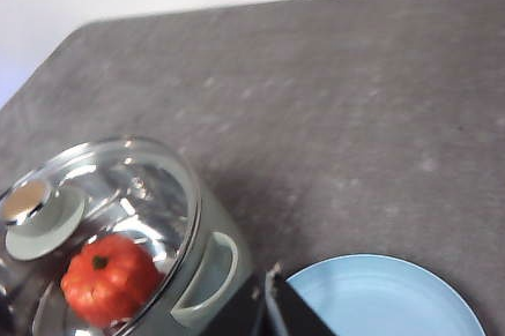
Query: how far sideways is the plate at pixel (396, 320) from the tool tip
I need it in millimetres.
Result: right: 109 millimetres
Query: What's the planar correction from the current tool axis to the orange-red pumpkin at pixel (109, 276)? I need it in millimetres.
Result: left: 129 millimetres; down: 153 millimetres
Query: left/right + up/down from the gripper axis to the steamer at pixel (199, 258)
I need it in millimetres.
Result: left: 49 millimetres; down: 118 millimetres
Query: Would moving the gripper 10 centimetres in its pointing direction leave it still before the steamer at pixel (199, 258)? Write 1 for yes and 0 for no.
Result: 1
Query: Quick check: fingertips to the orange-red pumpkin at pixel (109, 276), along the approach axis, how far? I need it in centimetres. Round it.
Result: 26 centimetres
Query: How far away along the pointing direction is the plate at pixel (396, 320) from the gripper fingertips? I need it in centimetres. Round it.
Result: 25 centimetres
